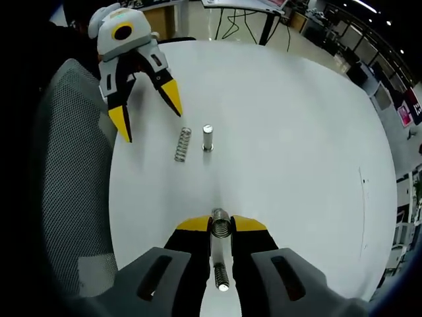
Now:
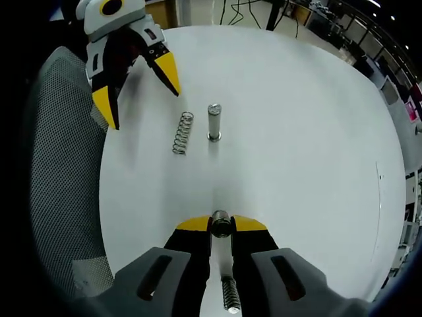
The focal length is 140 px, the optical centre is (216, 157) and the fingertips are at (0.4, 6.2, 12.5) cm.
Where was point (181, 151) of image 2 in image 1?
[182, 160]
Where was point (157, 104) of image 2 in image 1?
[160, 118]
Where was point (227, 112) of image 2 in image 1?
[222, 124]
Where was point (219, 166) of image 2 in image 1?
[215, 172]
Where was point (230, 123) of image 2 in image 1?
[224, 134]
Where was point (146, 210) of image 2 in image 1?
[151, 210]
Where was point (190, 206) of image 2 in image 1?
[190, 207]
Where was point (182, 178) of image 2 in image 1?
[182, 182]
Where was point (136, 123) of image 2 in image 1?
[142, 135]
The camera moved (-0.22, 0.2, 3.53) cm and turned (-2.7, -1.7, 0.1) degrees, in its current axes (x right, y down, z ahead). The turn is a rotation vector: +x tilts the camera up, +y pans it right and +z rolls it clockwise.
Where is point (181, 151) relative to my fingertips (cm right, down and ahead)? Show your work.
Match in image 1: (182, 160)
Lens distortion: small
Corrected for the turn = (182, 160) rotated by (2.7, 1.7, -0.1) degrees = (186, 153)
Parallax in x = 186 - 181 = 5 px, too small to triangulate
Depth by eye ~ 16.0 cm
Right of the camera = (x - centre x) * depth / focal length = (181 - 216) * 16.0 / 140 = -4.0 cm
Down from the camera = (y - centre y) * depth / focal length = (151 - 157) * 16.0 / 140 = -0.7 cm
From the fingertips = (right, down, depth) - fingertips = (-4.0, -0.7, 16.0) - (0.4, 6.2, 12.5) = (-4.4, -6.9, 3.5) cm
Between the fingers? no
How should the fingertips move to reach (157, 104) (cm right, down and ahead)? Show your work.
Match in image 1: (160, 118)
Lens distortion: too large to triangulate
Depth by eye ~ 18.1 cm
Right of the camera ~ -8.6 cm
Down from the camera ~ -7.6 cm
From the fingertips = (right, down, depth) - fingertips = (-8.6, -7.6, 18.1) - (0.4, 6.2, 12.5) = (-9.0, -13.8, 5.6) cm
Between the fingers? no
